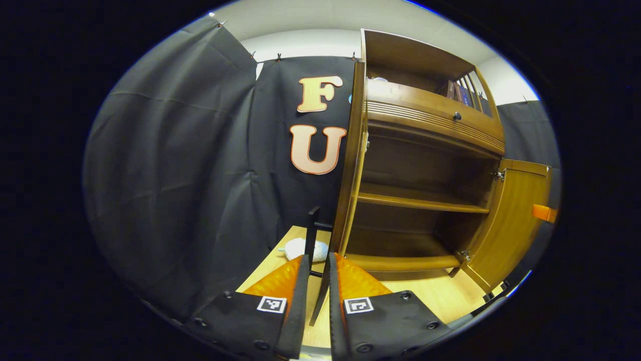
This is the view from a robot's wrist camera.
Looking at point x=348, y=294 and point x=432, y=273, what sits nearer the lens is point x=348, y=294.
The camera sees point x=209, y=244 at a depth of 65.8 cm.
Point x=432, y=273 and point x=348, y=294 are 76.5 cm apart.
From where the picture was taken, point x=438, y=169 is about 63.0 cm away.
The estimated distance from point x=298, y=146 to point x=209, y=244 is 82.4 cm.
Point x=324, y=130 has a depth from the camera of 86.4 cm.
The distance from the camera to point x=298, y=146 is 91.0 cm.
